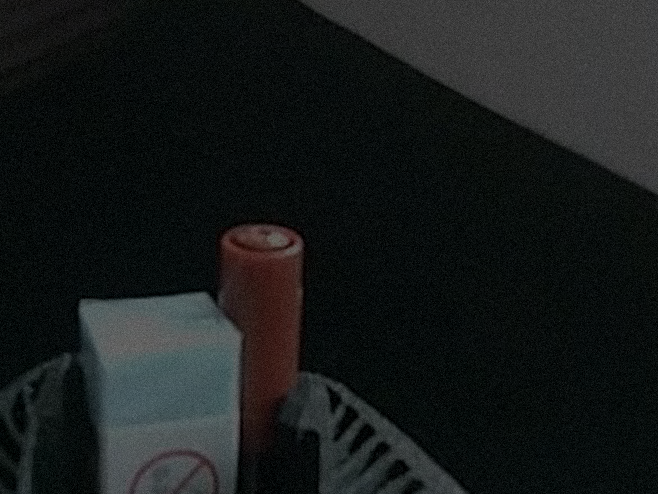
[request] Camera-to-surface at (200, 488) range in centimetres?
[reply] Around 11.6 cm.
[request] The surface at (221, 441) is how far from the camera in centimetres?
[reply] Around 11.5 cm.
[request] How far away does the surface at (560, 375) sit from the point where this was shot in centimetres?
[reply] Around 48.1 cm.
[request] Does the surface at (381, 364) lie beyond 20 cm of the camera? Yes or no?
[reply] Yes.
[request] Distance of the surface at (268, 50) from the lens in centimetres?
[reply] Around 67.0 cm.
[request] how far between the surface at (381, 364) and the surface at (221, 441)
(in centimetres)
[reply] Around 37.9 cm.
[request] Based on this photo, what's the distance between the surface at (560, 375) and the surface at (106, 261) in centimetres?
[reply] Around 23.3 cm.
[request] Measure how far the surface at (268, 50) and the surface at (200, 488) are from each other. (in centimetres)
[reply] Around 57.7 cm.
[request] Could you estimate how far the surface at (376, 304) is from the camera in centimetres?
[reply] Around 51.7 cm.
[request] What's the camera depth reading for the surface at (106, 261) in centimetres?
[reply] Around 53.1 cm.
